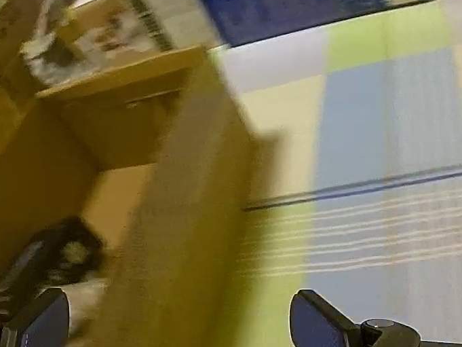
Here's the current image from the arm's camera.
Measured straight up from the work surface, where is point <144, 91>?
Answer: About 9.9 cm.
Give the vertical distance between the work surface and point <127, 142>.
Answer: About 3.9 cm.
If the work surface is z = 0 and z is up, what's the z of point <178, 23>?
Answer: About 5.5 cm.
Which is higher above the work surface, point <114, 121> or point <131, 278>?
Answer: Point <131, 278>.
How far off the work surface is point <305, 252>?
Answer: About 0.0 cm.
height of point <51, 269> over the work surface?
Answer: About 6.9 cm.
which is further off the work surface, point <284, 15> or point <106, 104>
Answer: Point <106, 104>.
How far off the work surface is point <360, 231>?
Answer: About 0.0 cm.
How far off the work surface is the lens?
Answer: About 32.4 cm.
